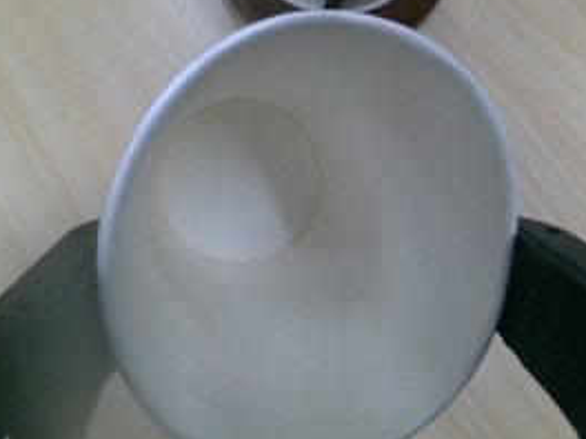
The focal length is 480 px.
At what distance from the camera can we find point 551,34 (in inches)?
8.80

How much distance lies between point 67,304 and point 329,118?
8.3cm

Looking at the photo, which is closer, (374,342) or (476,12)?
(374,342)

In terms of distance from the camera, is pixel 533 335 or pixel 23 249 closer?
pixel 533 335

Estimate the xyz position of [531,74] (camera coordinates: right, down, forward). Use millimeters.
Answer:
(107, -65, 221)

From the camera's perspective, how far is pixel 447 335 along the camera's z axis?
9.5cm

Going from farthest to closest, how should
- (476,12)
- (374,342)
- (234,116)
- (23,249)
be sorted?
(476,12)
(23,249)
(234,116)
(374,342)

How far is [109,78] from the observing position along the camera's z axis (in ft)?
0.656

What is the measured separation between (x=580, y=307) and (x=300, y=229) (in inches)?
3.81

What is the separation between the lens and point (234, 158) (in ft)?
0.503

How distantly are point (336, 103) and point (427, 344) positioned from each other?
57mm

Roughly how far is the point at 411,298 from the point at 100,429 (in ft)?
0.471

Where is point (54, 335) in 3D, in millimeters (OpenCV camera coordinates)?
(-32, 16, 63)

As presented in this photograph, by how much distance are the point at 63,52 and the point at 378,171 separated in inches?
6.11

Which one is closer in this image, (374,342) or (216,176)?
(374,342)

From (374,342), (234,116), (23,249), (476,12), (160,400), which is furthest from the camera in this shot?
(476,12)

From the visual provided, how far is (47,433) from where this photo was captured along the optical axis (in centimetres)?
6.5

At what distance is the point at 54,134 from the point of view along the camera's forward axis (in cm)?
19.5

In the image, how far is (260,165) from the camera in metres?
0.155

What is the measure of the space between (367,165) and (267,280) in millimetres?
47

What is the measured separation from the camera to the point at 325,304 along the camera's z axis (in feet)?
0.406

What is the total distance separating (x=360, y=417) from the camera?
8.9 centimetres

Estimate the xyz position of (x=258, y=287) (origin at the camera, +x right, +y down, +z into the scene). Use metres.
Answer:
(-0.010, 0.020, 0.142)
